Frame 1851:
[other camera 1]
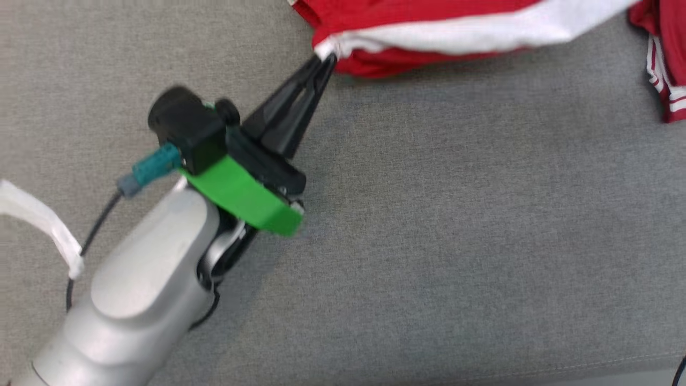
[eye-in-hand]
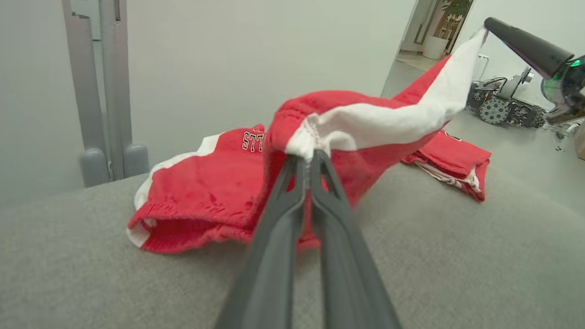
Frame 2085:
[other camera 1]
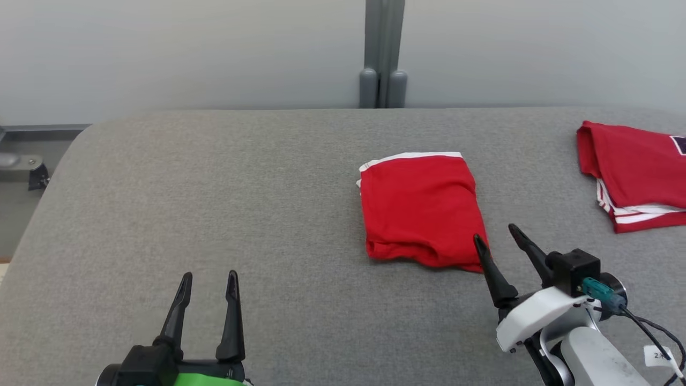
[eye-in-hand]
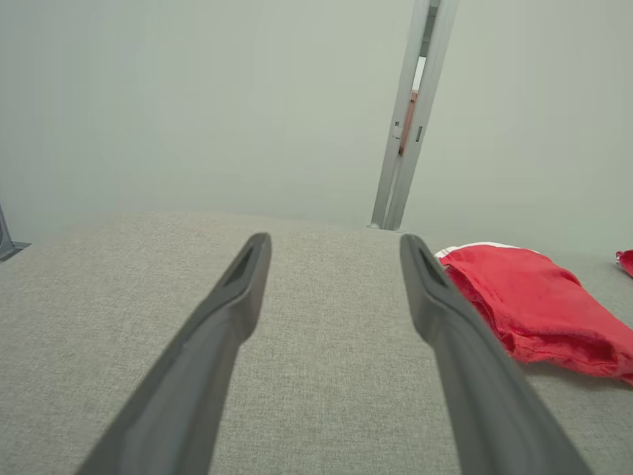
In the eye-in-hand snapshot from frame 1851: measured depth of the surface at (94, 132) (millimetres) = 485
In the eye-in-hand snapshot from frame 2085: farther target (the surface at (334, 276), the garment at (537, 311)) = surface at (334, 276)
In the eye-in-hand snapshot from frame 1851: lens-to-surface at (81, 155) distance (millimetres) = 493
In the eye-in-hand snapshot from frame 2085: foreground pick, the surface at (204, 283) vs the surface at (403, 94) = surface at (204, 283)
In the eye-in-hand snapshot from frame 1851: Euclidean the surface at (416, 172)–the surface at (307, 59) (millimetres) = 465
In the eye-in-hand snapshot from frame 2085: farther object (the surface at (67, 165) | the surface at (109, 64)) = surface at (67, 165)
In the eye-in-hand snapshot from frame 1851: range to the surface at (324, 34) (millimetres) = 714
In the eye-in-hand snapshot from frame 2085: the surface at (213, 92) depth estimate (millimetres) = 702
